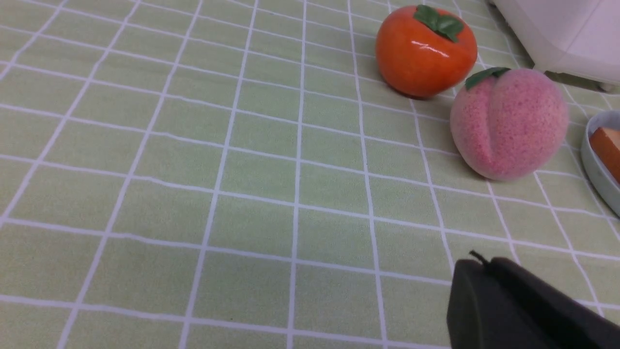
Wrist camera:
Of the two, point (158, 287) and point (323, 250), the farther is point (323, 250).
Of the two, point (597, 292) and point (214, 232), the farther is point (597, 292).
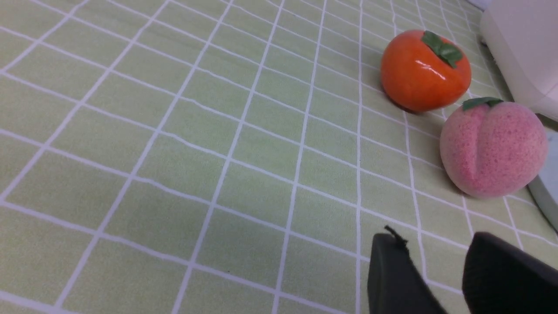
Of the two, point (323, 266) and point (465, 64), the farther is point (465, 64).
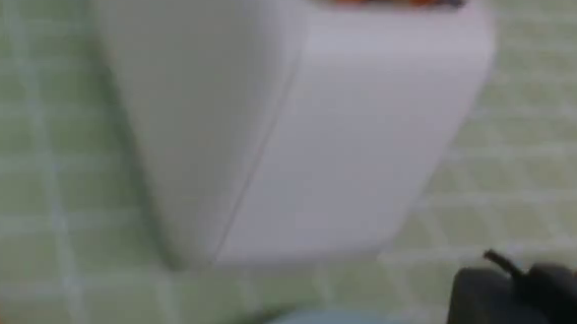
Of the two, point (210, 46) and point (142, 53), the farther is point (142, 53).
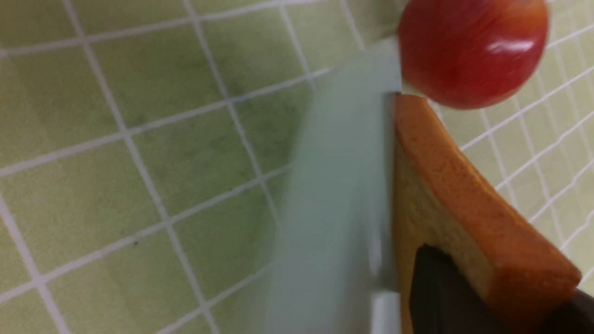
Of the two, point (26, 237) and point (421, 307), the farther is point (26, 237).
